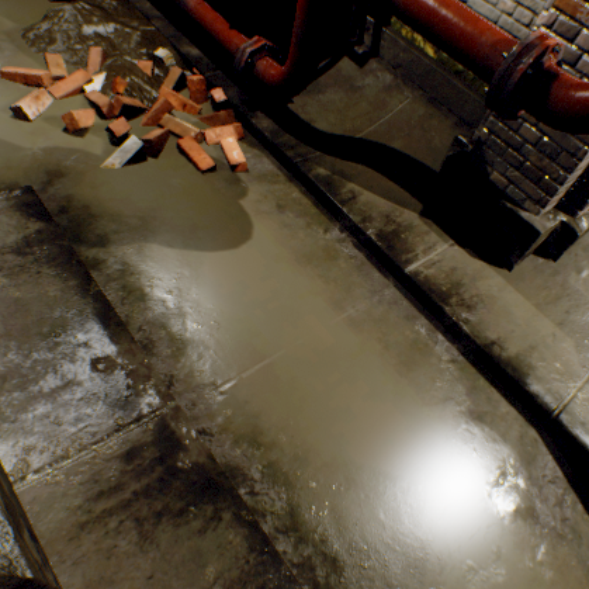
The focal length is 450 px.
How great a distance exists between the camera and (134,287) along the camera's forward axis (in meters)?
2.69

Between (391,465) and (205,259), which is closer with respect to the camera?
(391,465)

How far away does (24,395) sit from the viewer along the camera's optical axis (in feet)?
6.75

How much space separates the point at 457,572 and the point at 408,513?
0.34 meters

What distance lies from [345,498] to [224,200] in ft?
6.95

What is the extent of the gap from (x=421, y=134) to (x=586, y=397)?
2.37m

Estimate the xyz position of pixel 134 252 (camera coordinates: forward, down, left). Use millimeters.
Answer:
(2841, -254, 944)

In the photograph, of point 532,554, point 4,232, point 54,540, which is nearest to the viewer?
point 54,540

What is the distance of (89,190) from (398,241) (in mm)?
2077

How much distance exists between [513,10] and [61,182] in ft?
11.0

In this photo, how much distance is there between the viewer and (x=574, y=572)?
7.29ft

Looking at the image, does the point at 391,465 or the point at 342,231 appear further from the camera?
the point at 342,231

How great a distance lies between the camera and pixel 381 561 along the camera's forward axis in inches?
78.8

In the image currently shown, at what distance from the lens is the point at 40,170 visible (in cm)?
311

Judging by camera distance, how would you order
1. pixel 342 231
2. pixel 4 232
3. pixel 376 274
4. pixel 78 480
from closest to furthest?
1. pixel 78 480
2. pixel 4 232
3. pixel 376 274
4. pixel 342 231

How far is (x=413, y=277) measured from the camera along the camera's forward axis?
296cm

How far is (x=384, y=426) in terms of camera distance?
240cm

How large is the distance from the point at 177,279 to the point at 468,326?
1.83m

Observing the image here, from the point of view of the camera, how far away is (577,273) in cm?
300

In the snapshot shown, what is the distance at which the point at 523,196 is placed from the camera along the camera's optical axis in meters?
2.87

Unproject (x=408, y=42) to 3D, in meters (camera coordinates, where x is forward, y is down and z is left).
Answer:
(3.85, -2.20, -1.01)

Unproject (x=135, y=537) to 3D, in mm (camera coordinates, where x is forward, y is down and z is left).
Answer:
(1804, 934, 596)

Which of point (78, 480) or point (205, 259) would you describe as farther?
point (205, 259)
